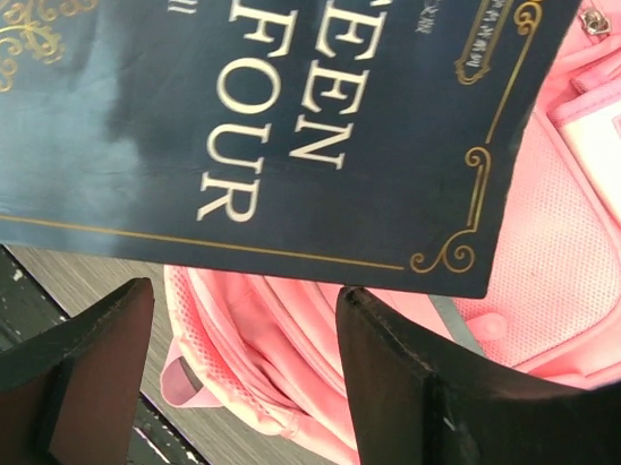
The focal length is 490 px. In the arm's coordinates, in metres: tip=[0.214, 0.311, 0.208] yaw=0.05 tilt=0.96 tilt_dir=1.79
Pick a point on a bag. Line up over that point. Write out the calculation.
Bag: at (607, 303)
Where the gripper would land: (299, 278)
Gap right in the image ≈ 0.156 m
Gap up in the image ≈ -0.013 m
Image right, in the arm's axes = (cos(yaw), sin(yaw)) = (cos(0.05), sin(0.05)) = (0.999, 0.050)
Image up, in the arm's axes = (-sin(yaw), cos(yaw)) = (-0.050, 0.999)
Move = gap right × image right + gap up × image up = 0.156 × (0.999, 0.050) + (-0.013) × (-0.050, 0.999) = (0.156, -0.005) m
Target = tip + move = (0.214, 0.311) + (0.156, -0.005) = (0.370, 0.306) m
Distance to move = √(0.156² + (-0.005)²) = 0.156 m
Lined up to begin with (within 0.02 m)? 0.156 ≥ 0.02, so no
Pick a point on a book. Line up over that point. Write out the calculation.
Book: at (240, 112)
Where the gripper would land: (299, 278)
Gap right in the image ≈ 0.013 m (measured parallel to the ground, though from here the point appears left of the landing spot)
Gap up in the image ≈ 0.038 m
Image right, in the arm's axes = (cos(yaw), sin(yaw)) = (cos(0.05), sin(0.05)) = (0.999, 0.050)
Image up, in the arm's axes = (-sin(yaw), cos(yaw)) = (-0.050, 0.999)
Move = gap right × image right + gap up × image up = 0.013 × (0.999, 0.050) + 0.038 × (-0.050, 0.999) = (0.011, 0.039) m
Target = tip + move = (0.214, 0.311) + (0.011, 0.039) = (0.225, 0.350) m
Distance to move = √(0.011² + 0.039²) = 0.041 m
Lined up to begin with (within 0.02 m)? 0.041 ≥ 0.02, so no
